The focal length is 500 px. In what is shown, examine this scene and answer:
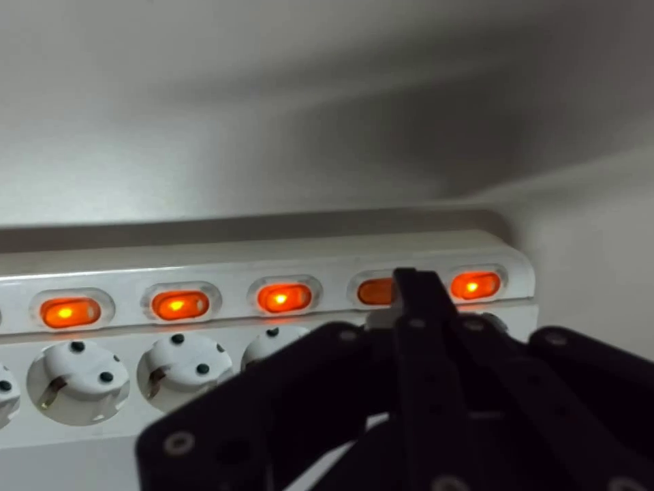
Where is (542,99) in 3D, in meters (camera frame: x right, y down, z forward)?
(0.101, -0.068, 0.235)

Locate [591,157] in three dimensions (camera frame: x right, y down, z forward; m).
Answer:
(0.132, -0.044, 0.249)

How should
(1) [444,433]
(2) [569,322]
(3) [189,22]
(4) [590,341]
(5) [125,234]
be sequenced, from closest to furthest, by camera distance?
(1) [444,433]
(4) [590,341]
(3) [189,22]
(5) [125,234]
(2) [569,322]

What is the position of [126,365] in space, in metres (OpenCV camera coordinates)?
(-0.082, 0.049, 0.204)

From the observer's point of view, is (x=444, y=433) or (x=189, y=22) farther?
(x=189, y=22)

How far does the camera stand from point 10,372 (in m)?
0.198

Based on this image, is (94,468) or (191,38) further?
(94,468)

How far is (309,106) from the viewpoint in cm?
22.0

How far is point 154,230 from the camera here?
0.226 m

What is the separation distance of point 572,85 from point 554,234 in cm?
7.3

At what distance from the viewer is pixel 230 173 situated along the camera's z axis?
224mm

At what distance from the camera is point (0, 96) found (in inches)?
7.91

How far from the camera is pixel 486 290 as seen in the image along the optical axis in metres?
0.223

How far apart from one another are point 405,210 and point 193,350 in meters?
0.119

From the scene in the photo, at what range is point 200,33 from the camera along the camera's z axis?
0.671ft

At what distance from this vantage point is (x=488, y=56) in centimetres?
22.5

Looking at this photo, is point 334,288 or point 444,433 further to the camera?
point 334,288

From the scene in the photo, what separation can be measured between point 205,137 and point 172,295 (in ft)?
0.229

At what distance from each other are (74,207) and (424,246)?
0.506ft

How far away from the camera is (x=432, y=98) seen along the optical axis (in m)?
0.227

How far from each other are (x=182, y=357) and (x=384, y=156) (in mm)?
130

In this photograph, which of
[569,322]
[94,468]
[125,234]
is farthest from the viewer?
[569,322]

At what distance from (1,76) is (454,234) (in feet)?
0.667
